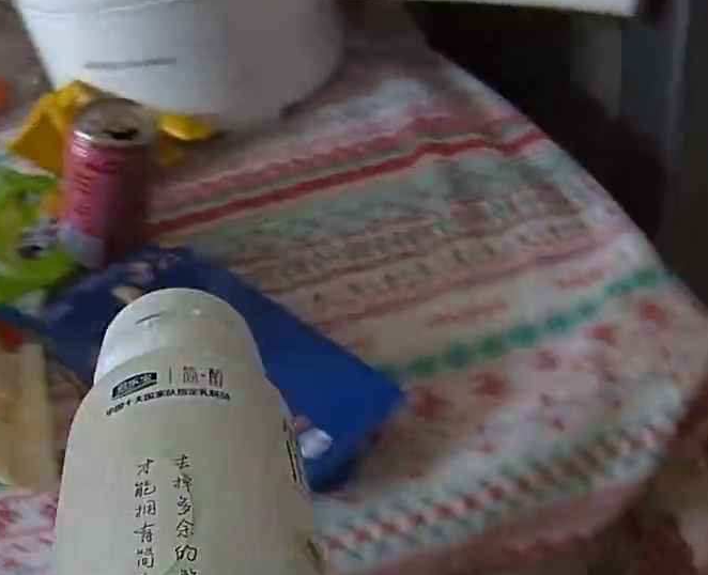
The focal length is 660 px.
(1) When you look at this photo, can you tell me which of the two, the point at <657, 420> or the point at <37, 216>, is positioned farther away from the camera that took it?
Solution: The point at <37, 216>.
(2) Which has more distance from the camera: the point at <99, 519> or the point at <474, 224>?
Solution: The point at <474, 224>.
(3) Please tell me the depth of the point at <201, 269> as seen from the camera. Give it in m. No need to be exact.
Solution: 0.39 metres.
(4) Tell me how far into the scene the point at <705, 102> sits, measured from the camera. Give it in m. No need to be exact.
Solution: 0.49 metres.
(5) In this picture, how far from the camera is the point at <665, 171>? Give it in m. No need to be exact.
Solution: 0.52 metres.
